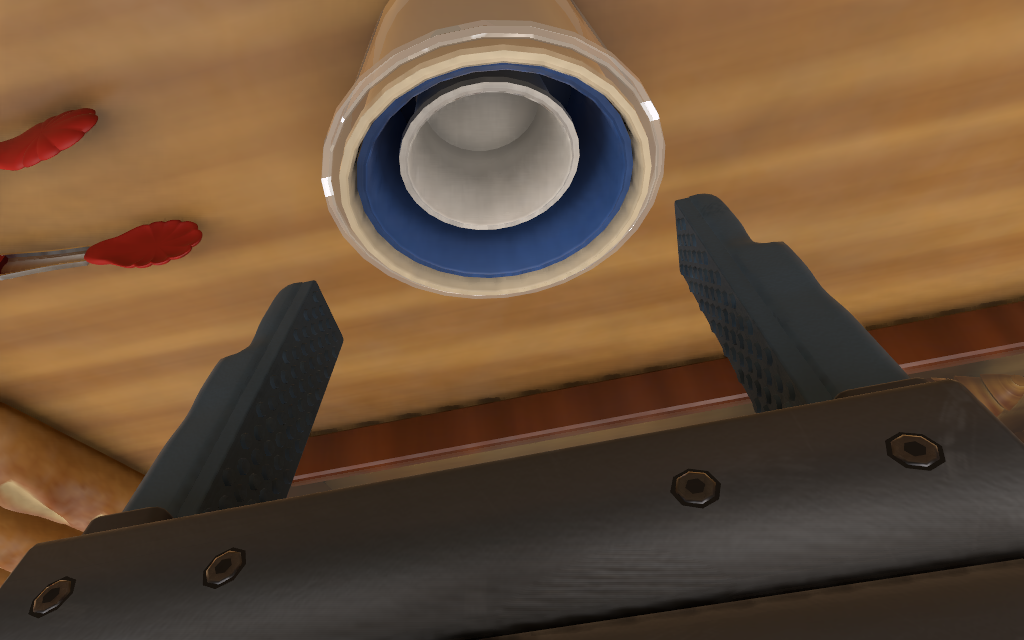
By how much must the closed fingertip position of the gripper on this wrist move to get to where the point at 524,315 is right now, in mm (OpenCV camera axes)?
(12, 9, 235)

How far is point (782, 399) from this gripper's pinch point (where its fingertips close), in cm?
8.0

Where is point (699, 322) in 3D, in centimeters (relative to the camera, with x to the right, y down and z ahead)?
(13.2, 0.2, 41.5)

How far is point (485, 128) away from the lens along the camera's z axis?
24.3 cm

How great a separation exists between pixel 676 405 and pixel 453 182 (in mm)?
268

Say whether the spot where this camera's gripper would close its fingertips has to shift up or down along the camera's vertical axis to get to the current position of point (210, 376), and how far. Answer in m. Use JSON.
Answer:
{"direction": "down", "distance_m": 0.024}

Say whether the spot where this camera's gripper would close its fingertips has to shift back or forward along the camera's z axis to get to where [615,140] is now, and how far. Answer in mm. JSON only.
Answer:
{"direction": "forward", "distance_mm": 46}

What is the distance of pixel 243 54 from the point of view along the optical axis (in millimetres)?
231

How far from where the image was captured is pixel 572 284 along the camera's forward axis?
0.366 m

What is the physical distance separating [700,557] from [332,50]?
0.238 meters

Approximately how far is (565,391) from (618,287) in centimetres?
11.5

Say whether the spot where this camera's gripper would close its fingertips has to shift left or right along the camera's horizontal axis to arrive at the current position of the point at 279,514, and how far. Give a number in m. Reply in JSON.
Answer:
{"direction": "left", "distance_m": 0.023}

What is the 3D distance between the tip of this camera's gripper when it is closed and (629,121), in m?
0.069

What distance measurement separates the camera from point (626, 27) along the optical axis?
9.38 inches

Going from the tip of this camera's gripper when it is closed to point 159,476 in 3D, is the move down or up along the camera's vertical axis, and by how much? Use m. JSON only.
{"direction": "down", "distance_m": 0.038}

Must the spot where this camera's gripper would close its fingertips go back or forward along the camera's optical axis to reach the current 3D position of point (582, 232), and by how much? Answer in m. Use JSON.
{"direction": "forward", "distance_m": 0.076}

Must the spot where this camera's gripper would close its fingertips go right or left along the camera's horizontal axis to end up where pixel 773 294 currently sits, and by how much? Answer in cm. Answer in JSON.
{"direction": "right", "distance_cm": 4.9}

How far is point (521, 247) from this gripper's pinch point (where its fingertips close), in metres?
0.092

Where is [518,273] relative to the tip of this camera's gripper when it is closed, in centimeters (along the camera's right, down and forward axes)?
(0.6, -0.7, 8.8)

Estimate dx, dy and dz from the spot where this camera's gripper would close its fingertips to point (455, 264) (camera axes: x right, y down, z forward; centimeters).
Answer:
(-1.9, -1.0, 8.2)
